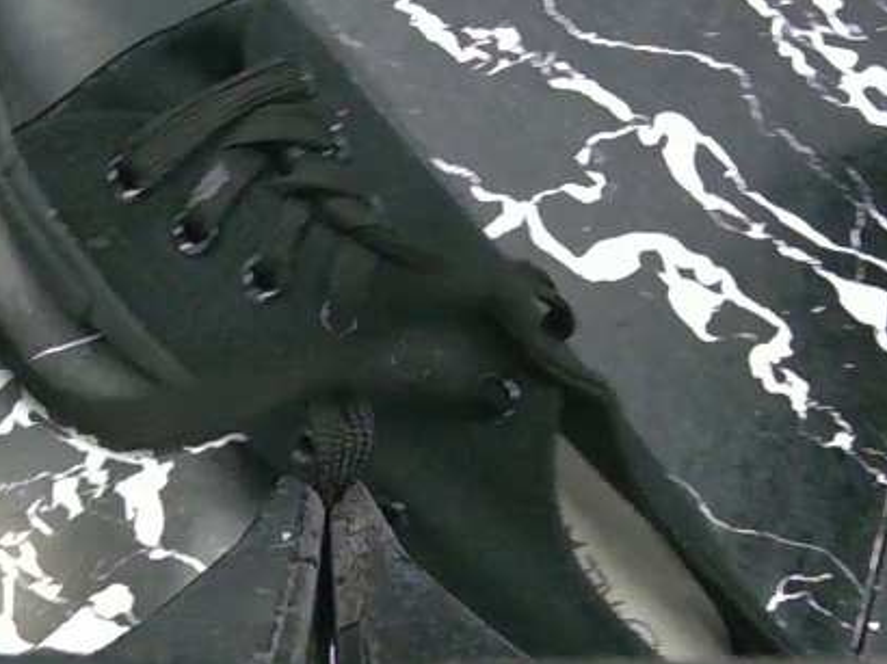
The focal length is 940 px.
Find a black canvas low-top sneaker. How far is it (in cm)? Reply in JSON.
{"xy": [187, 200], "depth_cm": 18.3}
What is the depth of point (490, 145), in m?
0.258
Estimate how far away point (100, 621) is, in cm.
20.3
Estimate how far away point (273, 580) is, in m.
0.100
